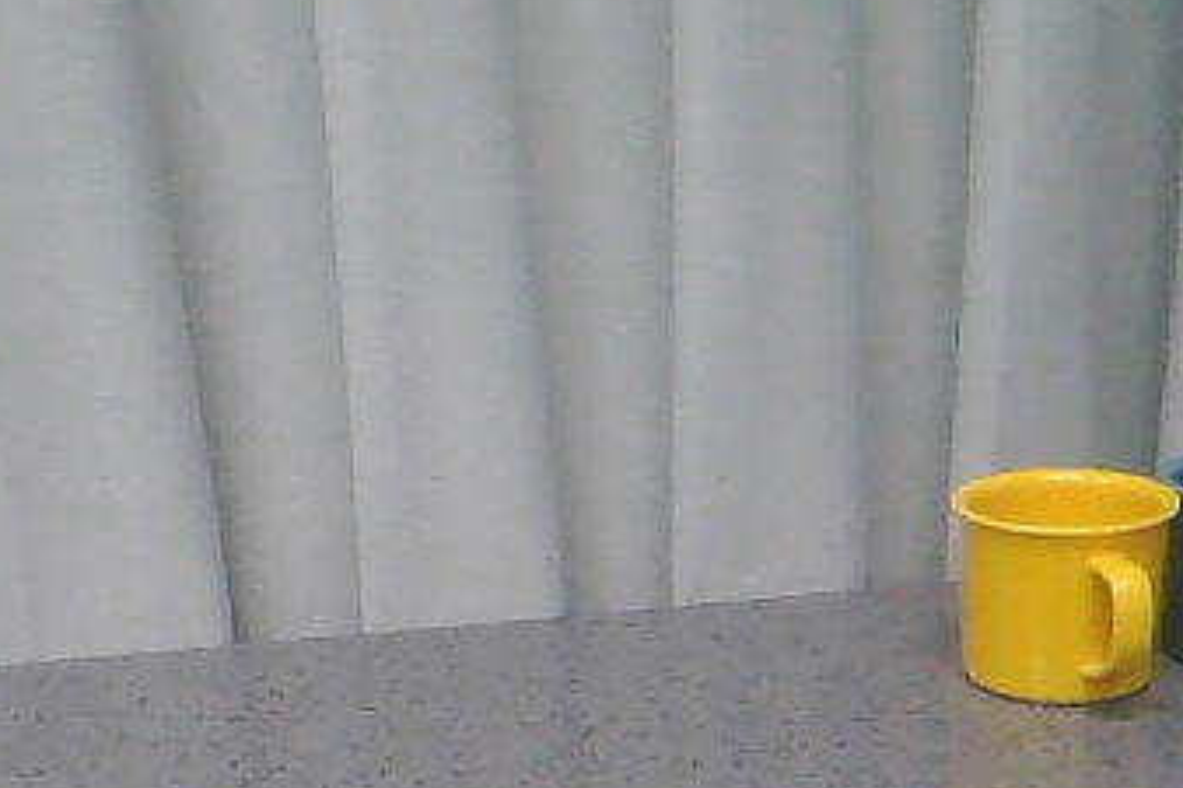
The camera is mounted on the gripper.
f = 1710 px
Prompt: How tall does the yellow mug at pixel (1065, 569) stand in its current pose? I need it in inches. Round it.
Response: 3 in

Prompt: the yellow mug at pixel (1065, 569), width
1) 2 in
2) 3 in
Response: 2)

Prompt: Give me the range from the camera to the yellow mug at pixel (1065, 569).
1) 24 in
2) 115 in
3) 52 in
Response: 1)

